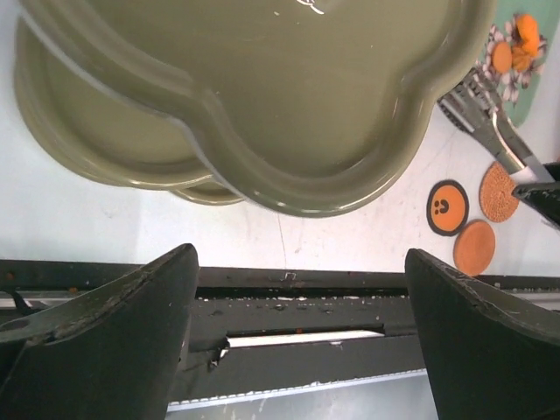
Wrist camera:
the spot at (74, 52) or the spot at (238, 151) in front: The spot at (74, 52).
the spot at (107, 125) or the spot at (60, 402) in front: The spot at (60, 402).
the spot at (513, 119) or the spot at (402, 105) in front: The spot at (402, 105).
sensor-to-spot at (216, 301) distance: 42.2 cm.
